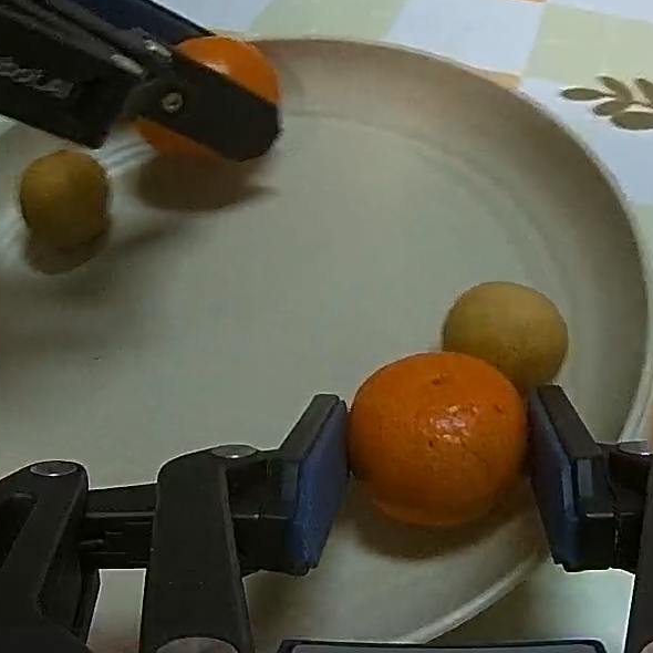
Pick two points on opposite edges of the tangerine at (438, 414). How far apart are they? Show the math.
True size ~ 3.1 cm
Opposite edges: (438, 351), (438, 526)
Apparent size = 526 - 351 = 175 px
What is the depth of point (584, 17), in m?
0.324
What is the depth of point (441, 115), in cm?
24.6
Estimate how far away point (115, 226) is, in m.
0.229
